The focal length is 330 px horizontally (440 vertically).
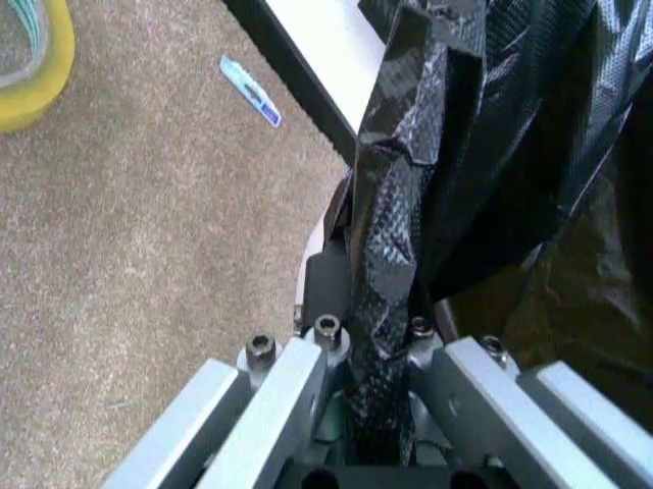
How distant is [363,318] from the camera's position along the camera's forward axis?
90 millimetres

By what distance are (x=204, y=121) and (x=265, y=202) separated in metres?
0.118

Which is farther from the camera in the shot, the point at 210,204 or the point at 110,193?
the point at 210,204

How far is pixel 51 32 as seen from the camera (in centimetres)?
27.9

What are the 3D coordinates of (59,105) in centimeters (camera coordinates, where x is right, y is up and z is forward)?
(-24.8, 10.1, 31.0)

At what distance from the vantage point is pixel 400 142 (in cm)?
8.8

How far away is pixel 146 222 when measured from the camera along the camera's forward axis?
0.366 meters

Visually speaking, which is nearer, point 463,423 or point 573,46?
point 463,423

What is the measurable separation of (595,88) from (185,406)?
151 mm

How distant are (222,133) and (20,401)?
0.955 feet

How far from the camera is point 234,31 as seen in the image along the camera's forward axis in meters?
0.458

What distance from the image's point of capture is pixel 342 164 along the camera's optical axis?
63.1 centimetres

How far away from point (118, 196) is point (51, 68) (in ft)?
0.331

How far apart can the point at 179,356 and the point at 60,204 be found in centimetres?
16.8

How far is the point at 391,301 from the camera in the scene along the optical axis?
0.294 feet

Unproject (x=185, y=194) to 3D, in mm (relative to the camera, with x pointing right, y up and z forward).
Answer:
(-165, 48, 398)

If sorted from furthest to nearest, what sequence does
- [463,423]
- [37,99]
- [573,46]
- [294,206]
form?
1. [294,206]
2. [37,99]
3. [573,46]
4. [463,423]

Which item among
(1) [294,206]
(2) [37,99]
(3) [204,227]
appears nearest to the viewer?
(2) [37,99]

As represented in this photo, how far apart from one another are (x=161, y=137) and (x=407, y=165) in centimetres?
36.7

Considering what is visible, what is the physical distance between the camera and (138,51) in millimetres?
365

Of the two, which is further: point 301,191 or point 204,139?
point 301,191

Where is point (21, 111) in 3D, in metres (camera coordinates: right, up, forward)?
(-0.240, 0.082, 0.263)

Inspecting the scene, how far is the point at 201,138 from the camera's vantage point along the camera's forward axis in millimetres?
416
